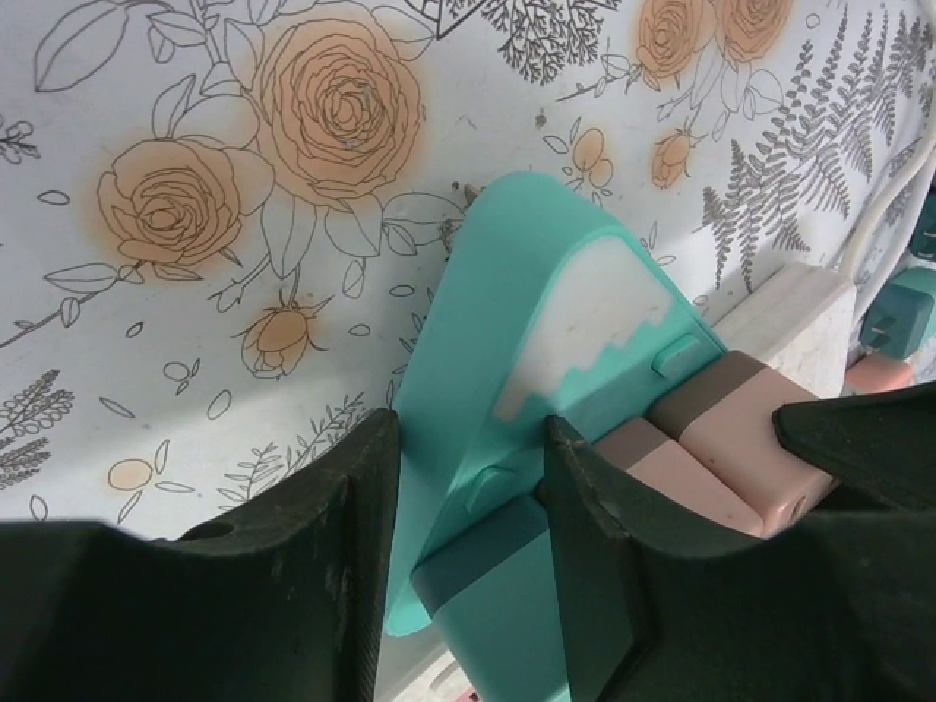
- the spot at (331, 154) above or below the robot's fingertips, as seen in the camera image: above
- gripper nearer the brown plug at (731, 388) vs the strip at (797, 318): the brown plug
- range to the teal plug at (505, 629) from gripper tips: 0.050 m
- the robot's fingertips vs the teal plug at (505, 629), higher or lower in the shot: higher
